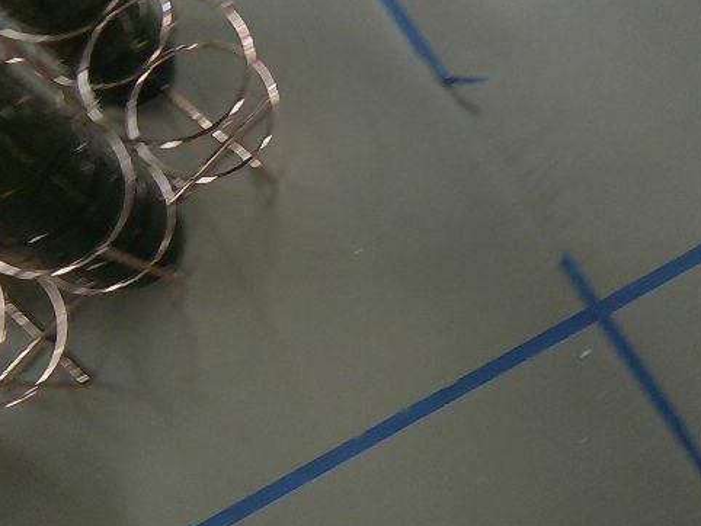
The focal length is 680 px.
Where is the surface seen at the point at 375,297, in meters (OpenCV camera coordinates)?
(0.016, 0.021, 0.424)

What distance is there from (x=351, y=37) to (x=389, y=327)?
0.191m

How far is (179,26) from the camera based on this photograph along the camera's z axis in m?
0.456

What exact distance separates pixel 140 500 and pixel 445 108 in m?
0.314

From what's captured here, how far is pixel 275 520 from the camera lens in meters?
0.418

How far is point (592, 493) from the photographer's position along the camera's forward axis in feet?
1.312

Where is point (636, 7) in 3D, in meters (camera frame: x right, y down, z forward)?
(0.181, -0.162, 0.424)

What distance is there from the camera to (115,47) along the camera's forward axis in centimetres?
42.5

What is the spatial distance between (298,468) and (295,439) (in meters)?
0.018

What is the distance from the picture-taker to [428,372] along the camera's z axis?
1.365 feet

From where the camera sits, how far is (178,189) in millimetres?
439

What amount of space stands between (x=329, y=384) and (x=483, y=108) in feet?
0.655

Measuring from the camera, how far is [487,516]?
1.330 feet

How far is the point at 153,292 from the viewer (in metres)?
0.438

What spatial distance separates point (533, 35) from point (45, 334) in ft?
1.206

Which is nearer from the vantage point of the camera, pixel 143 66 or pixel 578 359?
pixel 578 359

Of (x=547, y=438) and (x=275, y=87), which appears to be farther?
(x=275, y=87)

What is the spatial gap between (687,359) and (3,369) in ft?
1.401

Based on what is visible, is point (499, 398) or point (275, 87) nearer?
point (499, 398)

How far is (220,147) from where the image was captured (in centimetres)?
44.0

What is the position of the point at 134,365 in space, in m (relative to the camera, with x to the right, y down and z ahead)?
(-0.138, 0.066, 0.436)
